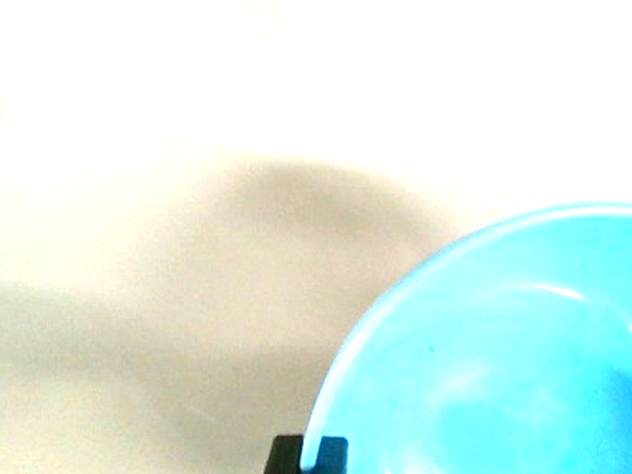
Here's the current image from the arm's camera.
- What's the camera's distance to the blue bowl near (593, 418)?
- About 17.1 cm.
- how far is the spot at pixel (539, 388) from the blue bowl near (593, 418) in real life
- About 1.7 cm.
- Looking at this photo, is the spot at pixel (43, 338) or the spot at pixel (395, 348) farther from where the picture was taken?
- The spot at pixel (43, 338).
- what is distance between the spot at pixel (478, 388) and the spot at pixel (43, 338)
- About 16.0 cm.
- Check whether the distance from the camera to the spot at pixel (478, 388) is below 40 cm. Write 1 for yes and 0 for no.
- 1
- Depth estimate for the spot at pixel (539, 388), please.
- About 17.1 cm.
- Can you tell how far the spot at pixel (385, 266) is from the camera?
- About 25.0 cm.
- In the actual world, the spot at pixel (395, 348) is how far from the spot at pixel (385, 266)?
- About 8.7 cm.
